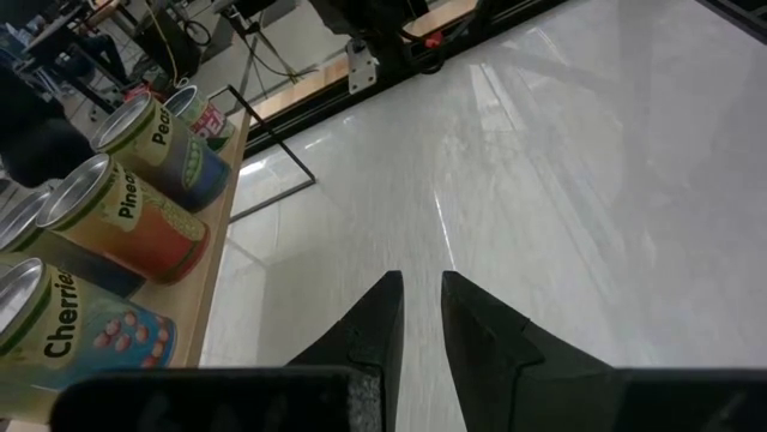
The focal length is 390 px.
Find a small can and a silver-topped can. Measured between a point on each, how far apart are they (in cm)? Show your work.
Small can: pixel (104, 210), depth ~ 27.0 cm
Silver-topped can: pixel (189, 107), depth ~ 38.5 cm
Offset in the image plane ~ 10.6 cm
Depth offset = 38.5 - 27.0 = 11.5 cm
Straight-line distance = sqrt(offset in the image plane**2 + depth offset**2) = sqrt(10.6**2 + 11.5**2) = 15.6 cm
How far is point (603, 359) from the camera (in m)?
0.284
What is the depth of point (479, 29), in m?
0.575
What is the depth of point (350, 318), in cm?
7.5
